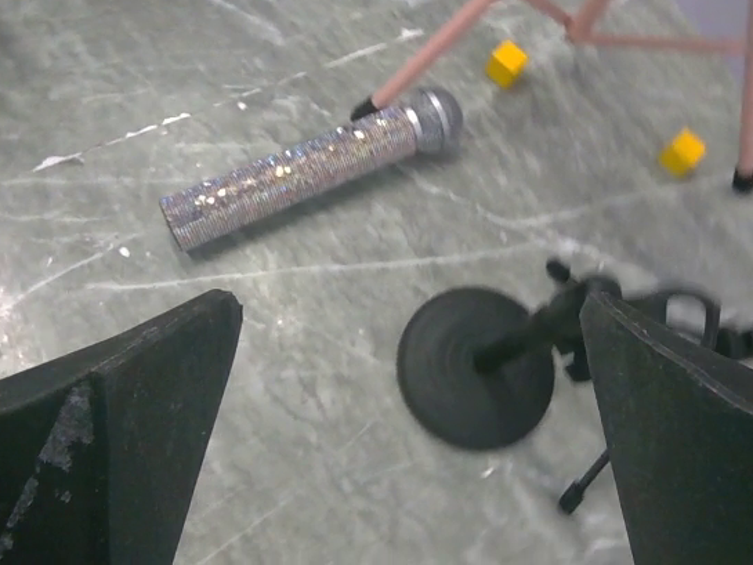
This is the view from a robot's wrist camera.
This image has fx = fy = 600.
The distance from the camera to the glittery microphone comes out to 42 cm.
The empty stand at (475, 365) lies at roughly 41 cm from the camera.
Measured at the fingertips, my distance to the pink tripod leg is 32 cm.
To reach the empty stand, the hand has to go right.
